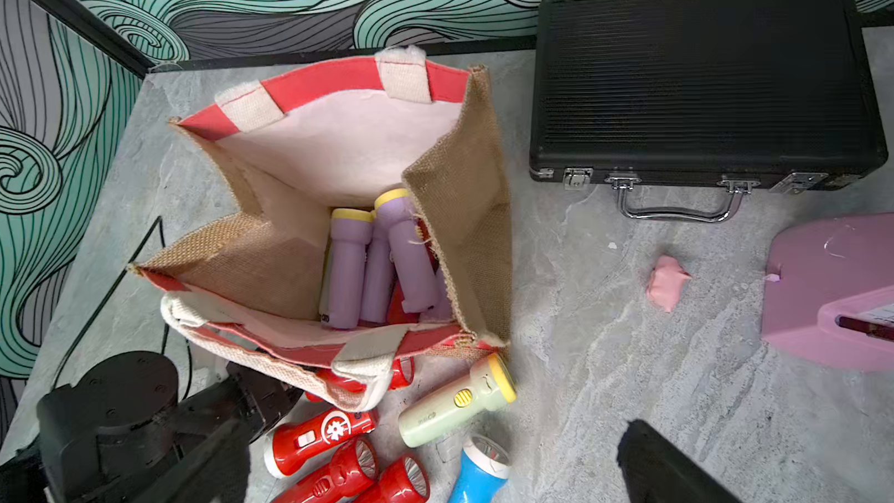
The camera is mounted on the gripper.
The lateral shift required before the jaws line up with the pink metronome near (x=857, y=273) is 31 cm right.
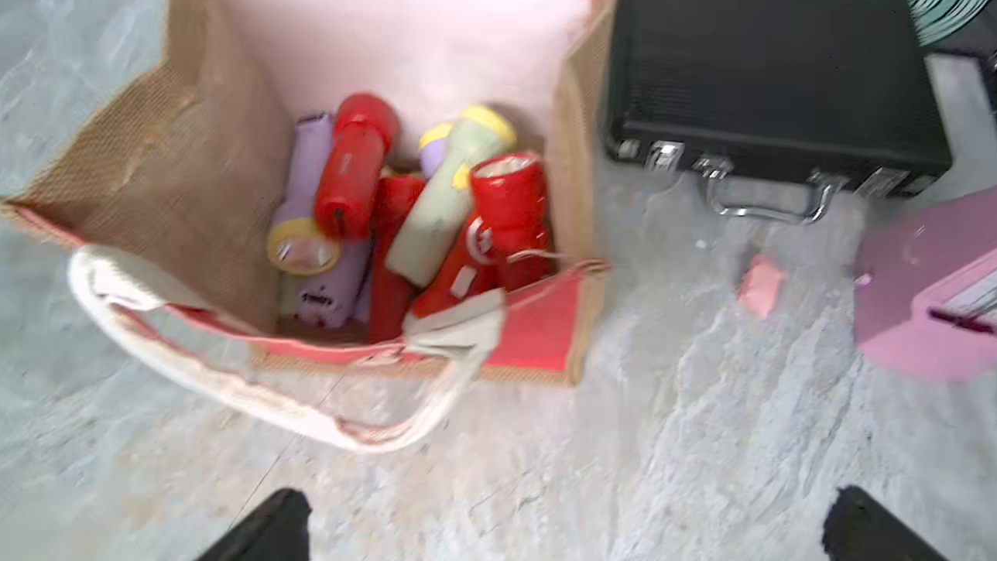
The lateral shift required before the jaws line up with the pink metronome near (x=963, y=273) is 27 cm right.
